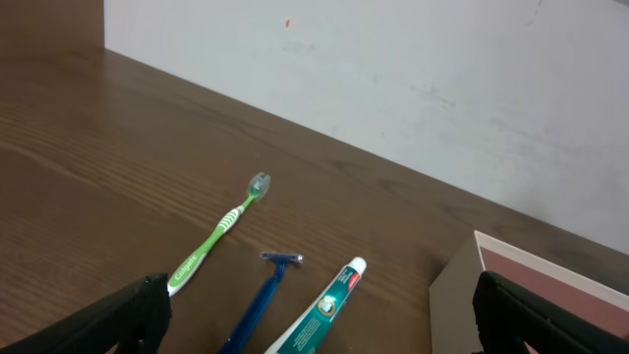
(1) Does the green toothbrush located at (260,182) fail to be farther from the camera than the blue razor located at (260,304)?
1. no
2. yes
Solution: 1
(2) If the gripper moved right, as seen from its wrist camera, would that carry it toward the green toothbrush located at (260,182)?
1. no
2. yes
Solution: 1
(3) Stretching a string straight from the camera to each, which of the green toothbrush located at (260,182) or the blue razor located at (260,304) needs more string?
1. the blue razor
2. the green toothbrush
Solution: 2
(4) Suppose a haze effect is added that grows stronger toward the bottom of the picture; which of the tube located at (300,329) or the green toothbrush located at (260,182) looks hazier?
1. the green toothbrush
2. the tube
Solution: 2
